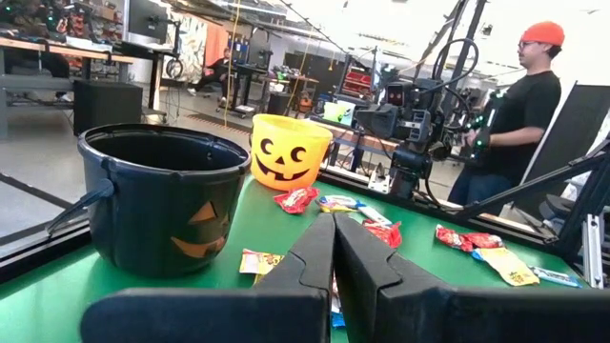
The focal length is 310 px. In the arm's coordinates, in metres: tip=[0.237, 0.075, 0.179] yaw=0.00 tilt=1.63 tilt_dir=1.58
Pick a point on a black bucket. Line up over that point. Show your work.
Black bucket: pixel (166, 171)
Where the gripper would land: below the picture
Gap right in the picture: about -0.125 m
Gap up in the picture: about 0.156 m
Picture right, in the arm's axes = (cos(yaw), sin(yaw)) = (cos(0.00), sin(0.00)) = (1.000, 0.000)
Picture up, in the arm's axes = (-sin(yaw), cos(yaw)) = (0.000, 1.000)
Move = gap right * picture right + gap up * picture up = -0.125 * (1.000, 0.000) + 0.156 * (0.000, 1.000) = (-0.125, 0.156) m
Goal = tip + move = (0.237, 0.075) + (-0.125, 0.156) = (0.112, 0.231) m
Length of the move = sqrt((-0.125)^2 + 0.156^2) = 0.200 m
Lined up already (within 0.02 m)? 0.200 >= 0.02, so no
